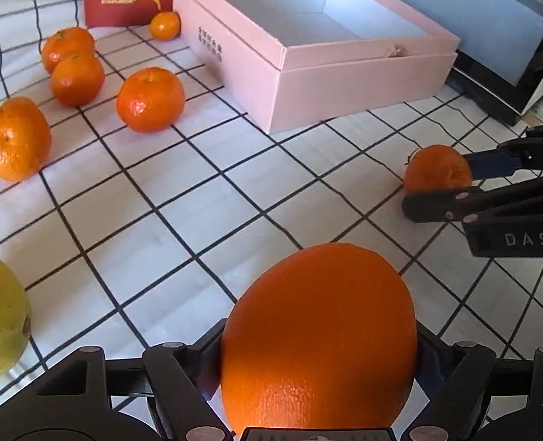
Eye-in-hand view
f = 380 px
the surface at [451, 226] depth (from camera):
23.0 cm
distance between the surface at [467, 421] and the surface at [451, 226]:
19.3 cm
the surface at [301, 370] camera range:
9.7 cm
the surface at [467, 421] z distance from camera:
5.9 cm
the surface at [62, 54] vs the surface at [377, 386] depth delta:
15.6 cm
